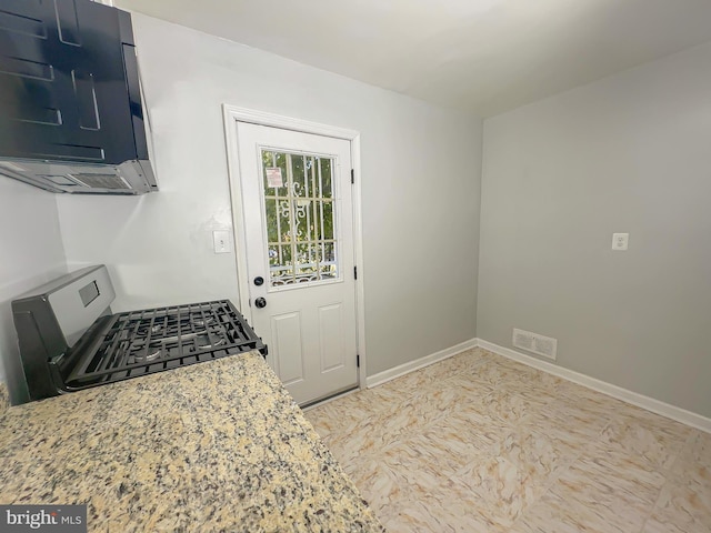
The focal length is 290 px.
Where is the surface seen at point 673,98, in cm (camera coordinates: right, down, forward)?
(209, -111, 188)

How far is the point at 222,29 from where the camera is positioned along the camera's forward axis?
1565 millimetres

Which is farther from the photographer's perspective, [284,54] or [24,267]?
[284,54]

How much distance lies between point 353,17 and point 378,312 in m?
1.96

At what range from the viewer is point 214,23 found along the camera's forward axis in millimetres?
1518

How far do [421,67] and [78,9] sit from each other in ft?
6.15

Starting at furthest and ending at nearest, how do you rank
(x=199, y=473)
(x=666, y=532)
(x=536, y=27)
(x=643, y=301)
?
(x=643, y=301)
(x=536, y=27)
(x=666, y=532)
(x=199, y=473)

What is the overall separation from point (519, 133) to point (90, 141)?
3080 mm

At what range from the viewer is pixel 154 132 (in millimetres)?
1515

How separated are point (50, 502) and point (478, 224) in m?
3.28

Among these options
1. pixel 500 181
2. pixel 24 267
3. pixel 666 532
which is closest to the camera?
pixel 24 267

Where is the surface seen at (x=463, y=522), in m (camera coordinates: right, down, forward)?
(0.51, 1.21, 1.36)

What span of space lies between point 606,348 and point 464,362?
3.68 ft

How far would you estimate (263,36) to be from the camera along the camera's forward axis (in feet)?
5.32

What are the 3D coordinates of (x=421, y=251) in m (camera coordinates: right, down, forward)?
(0.62, -0.14, 2.68)

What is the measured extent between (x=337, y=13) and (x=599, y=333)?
290cm

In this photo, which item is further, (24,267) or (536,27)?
(536,27)

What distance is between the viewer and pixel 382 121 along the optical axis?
2.30 metres

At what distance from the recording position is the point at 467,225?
9.79 feet

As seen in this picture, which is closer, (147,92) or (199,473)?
(199,473)

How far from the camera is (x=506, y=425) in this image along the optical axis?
6.46 ft

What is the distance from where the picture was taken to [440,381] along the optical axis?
100 inches

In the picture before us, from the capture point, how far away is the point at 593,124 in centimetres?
222
